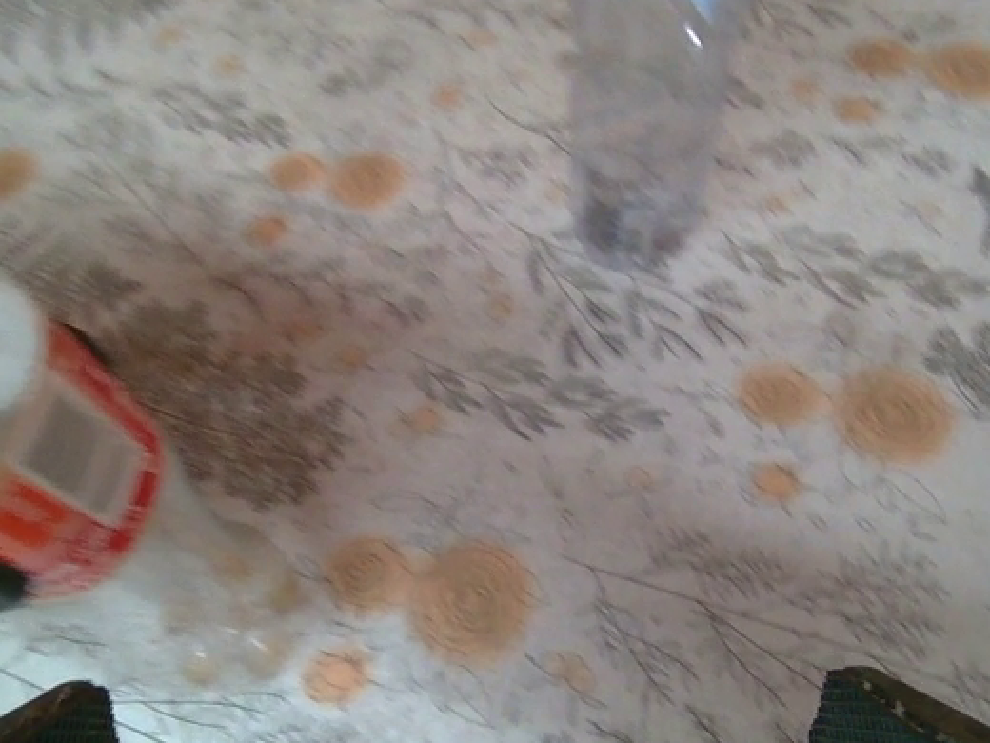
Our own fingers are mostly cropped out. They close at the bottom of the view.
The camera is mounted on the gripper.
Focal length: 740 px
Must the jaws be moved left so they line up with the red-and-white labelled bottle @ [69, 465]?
yes
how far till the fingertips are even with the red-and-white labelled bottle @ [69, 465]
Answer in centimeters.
5.5
